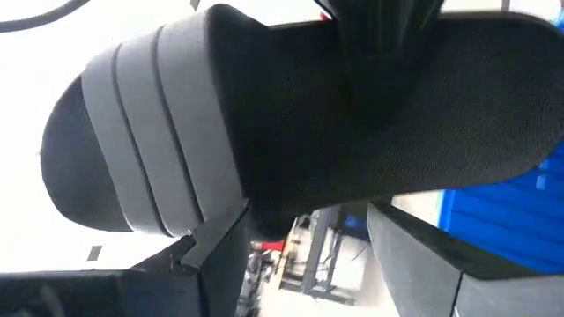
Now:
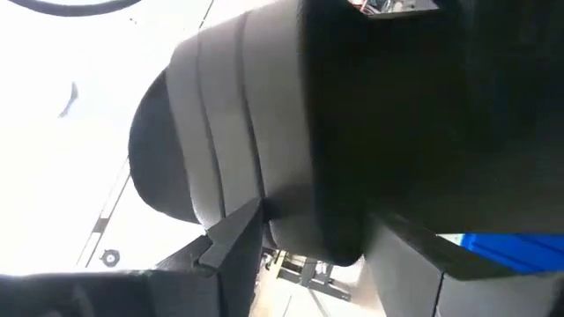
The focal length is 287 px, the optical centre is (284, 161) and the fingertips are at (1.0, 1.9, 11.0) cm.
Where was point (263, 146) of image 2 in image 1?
[192, 163]
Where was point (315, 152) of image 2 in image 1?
[240, 168]
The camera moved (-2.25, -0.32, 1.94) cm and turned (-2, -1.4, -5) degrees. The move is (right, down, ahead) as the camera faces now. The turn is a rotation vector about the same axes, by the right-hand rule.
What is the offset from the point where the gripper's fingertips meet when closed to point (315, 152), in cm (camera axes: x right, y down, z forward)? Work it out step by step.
Same point in image 1: (240, 168)
Lens distortion: small
Without the rotation = (240, 168) rotated by (2, 1.4, 5) degrees = (247, 154)
Parallax in x = 247 − 315 = -68 px
Pixels from centre = 247 − 284 = -37 px
Depth = (focal length × move right − pixels from centre × move ahead) / parallax = (287 × (-2.25) − (-37) × 1.94) / (-68) = (-645.75 − (-71.78)) / (-68) = -573.97 / (-68) = 8.4 cm
Right of the camera = (x − centre x) × depth / focal length = (315 − 284) × 8.4 / 287 = 0.9 cm
Down from the camera = (y − centre y) × depth / focal length = (152 − 161) × 8.4 / 287 = -0.3 cm
From the fingertips = (right, down, depth) − fingertips = (0.9, -0.3, 8.4) − (1.0, 1.9, 11.0) = (-0.1, -2.2, -2.6) cm
If I closed now, would that point be between the fingertips? no
